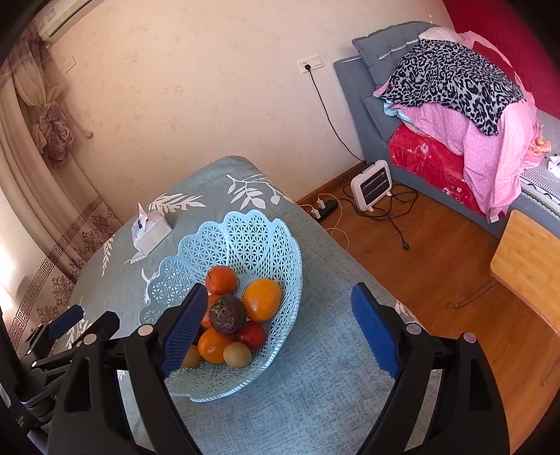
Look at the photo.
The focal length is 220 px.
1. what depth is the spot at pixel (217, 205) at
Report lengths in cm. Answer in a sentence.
The spot at pixel (217, 205) sits about 43.6 centimeters away.
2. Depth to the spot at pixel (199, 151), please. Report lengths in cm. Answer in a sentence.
The depth is 112.3 centimeters.
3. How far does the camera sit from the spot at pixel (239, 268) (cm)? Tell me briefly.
Depth: 27.0 centimeters.
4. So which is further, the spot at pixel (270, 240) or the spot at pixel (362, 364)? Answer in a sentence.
The spot at pixel (270, 240) is the farther one.
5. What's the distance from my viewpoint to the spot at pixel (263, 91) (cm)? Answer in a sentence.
It's about 107.6 centimeters away.
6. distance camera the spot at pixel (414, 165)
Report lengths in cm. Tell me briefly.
About 103.6 centimeters.
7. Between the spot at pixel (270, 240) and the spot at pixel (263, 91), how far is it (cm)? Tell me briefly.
About 117.9 centimeters, straight-line.
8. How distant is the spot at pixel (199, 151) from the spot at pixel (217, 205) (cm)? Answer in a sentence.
I'd say 86.0 centimeters.
